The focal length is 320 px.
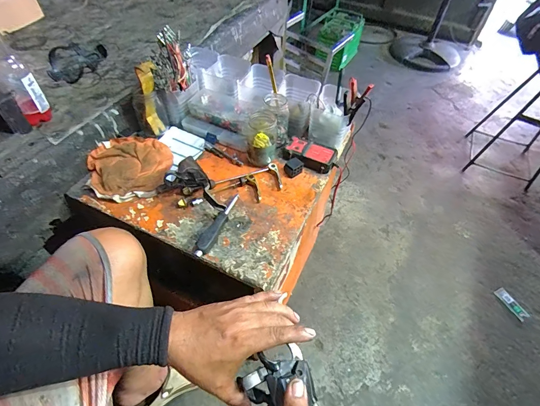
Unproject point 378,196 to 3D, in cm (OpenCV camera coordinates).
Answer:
(43.1, -2.8, 127.0)

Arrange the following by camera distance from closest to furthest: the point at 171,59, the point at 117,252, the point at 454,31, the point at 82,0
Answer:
the point at 117,252
the point at 171,59
the point at 82,0
the point at 454,31

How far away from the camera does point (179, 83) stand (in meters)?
0.684

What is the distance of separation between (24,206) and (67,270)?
0.220m

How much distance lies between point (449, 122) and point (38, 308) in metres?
1.775

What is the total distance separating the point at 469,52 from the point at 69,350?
8.466 ft

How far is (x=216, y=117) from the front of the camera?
71.8 centimetres

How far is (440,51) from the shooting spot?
1927 millimetres

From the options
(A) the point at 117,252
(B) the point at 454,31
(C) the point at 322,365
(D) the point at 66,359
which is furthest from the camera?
(B) the point at 454,31

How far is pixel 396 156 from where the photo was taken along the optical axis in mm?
1404

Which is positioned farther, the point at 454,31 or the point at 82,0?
the point at 454,31

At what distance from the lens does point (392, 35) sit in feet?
7.261

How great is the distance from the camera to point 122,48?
0.824 metres

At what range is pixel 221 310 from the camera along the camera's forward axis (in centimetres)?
40.7

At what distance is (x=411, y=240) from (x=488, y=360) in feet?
1.317

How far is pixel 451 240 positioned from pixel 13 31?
150.3cm

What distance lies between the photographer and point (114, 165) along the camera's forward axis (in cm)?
65.1

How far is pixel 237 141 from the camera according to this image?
709 millimetres

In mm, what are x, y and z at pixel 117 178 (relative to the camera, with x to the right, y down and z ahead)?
(-301, -48, 626)

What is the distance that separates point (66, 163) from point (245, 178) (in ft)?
1.127

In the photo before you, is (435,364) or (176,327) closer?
(176,327)

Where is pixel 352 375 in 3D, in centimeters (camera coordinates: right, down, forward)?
(22.2, 46.4, 86.8)

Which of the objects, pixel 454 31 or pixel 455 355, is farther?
pixel 454 31
